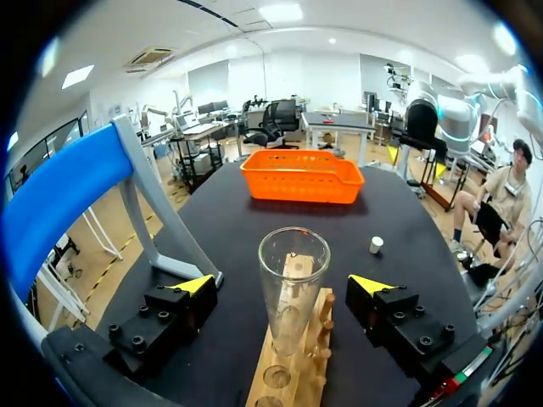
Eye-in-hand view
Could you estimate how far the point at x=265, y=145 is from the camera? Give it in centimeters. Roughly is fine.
194 centimeters.
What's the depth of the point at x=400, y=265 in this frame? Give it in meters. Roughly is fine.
0.27 meters.
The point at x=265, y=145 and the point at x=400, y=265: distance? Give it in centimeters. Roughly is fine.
192 centimeters.
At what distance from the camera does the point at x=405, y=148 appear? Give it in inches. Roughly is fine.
70 inches.
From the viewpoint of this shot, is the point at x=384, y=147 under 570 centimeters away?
Yep.
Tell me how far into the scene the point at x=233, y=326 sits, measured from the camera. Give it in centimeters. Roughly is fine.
21 centimeters.
